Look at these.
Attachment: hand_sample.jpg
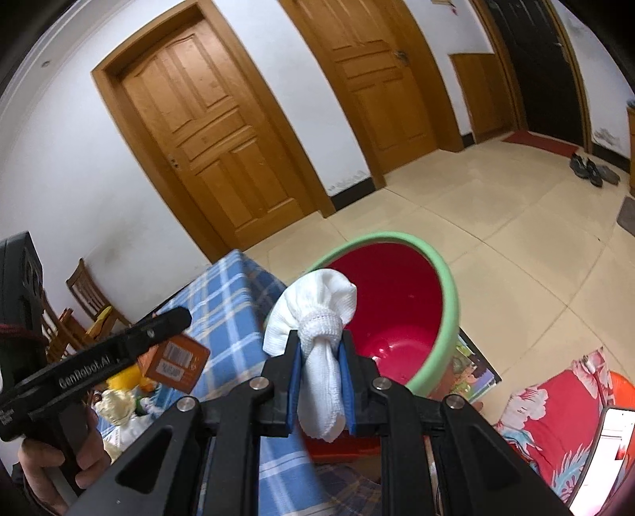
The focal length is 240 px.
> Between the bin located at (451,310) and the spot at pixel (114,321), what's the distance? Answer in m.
around 2.2 m
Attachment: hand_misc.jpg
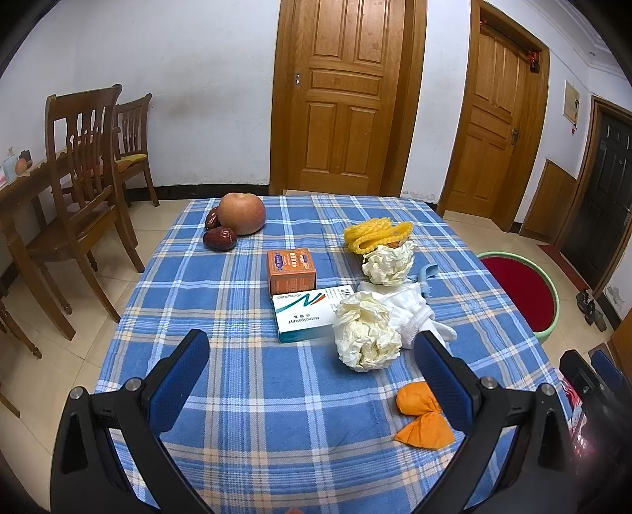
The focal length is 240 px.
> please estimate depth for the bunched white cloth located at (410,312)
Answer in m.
around 0.2 m
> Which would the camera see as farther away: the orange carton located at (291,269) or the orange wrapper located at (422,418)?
the orange carton
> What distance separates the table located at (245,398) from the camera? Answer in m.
around 0.2 m
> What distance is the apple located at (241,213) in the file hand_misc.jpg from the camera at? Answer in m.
around 0.3 m
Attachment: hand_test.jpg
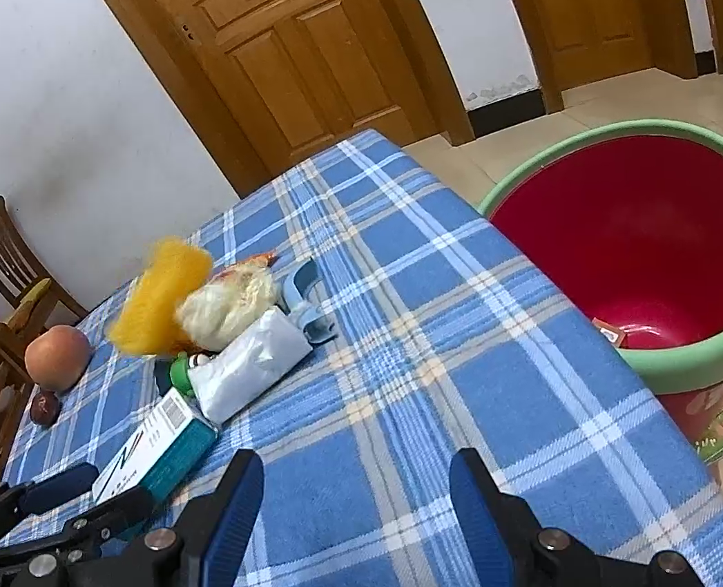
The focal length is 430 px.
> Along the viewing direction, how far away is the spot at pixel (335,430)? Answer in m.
around 0.2 m
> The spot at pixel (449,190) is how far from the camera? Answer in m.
around 0.3 m
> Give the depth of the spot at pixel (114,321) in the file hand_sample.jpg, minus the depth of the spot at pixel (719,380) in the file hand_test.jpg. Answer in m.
1.3 m
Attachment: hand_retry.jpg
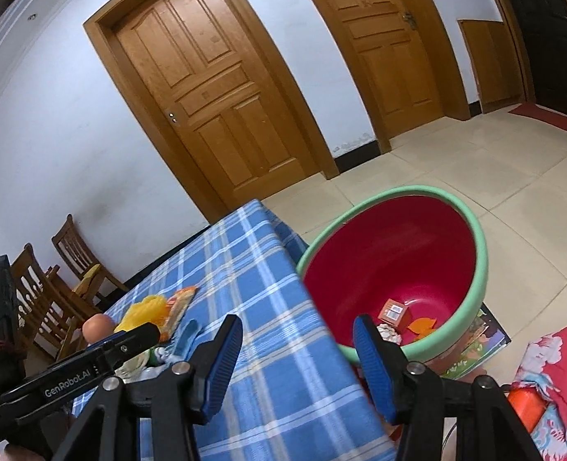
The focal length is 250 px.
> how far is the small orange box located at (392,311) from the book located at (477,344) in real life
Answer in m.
around 0.2 m
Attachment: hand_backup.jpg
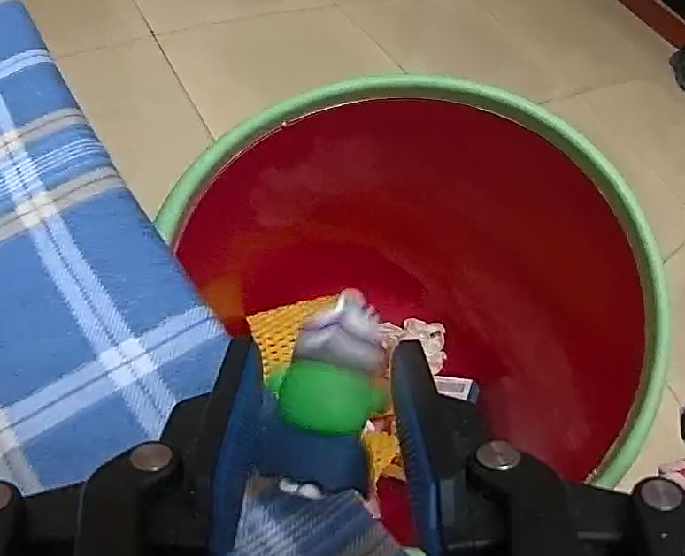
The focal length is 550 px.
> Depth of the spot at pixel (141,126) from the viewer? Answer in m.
around 0.9 m
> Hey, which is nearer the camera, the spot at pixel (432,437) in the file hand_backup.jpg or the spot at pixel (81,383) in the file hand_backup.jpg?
the spot at pixel (432,437) in the file hand_backup.jpg
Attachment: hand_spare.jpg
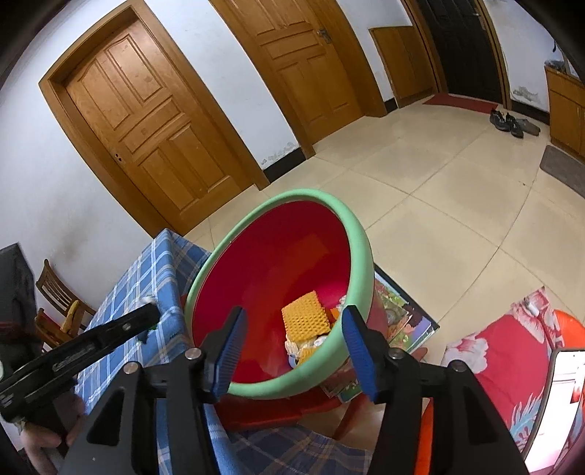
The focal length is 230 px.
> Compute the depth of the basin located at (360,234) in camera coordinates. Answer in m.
around 0.2 m
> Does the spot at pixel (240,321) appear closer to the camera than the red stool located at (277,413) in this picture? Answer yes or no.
yes
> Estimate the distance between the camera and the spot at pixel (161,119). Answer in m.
around 1.2 m
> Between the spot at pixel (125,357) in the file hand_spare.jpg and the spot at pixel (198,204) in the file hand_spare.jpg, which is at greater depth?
the spot at pixel (198,204) in the file hand_spare.jpg
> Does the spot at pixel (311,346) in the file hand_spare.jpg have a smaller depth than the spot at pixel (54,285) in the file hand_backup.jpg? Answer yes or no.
no
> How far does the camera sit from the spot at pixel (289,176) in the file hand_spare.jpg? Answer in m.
around 1.6 m
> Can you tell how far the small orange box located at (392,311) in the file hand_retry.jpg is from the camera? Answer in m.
around 0.4 m
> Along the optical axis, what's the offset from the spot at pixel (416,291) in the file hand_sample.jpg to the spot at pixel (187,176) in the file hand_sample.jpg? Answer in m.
around 1.2 m
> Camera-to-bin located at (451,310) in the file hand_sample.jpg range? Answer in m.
around 0.2 m
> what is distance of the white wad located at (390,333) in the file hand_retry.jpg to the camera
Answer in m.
around 0.4 m
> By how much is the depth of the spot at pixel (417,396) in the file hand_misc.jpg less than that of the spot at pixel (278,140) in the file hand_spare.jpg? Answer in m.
1.4 m
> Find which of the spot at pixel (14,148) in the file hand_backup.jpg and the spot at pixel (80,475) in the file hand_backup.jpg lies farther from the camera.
the spot at pixel (14,148) in the file hand_backup.jpg
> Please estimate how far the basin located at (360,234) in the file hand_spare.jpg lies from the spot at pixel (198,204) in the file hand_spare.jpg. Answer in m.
around 1.8 m
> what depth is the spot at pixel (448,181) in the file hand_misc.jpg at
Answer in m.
around 1.6 m
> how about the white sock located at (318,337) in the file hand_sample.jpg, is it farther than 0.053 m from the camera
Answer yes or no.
yes
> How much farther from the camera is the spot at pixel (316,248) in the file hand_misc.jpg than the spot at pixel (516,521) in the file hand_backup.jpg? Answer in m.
0.3 m
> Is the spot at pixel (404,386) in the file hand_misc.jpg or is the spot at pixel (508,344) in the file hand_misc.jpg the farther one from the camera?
the spot at pixel (508,344) in the file hand_misc.jpg
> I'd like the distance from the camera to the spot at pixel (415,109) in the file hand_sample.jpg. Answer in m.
around 1.6 m
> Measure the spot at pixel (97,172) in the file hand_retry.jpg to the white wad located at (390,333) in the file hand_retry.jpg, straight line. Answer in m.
around 2.0 m
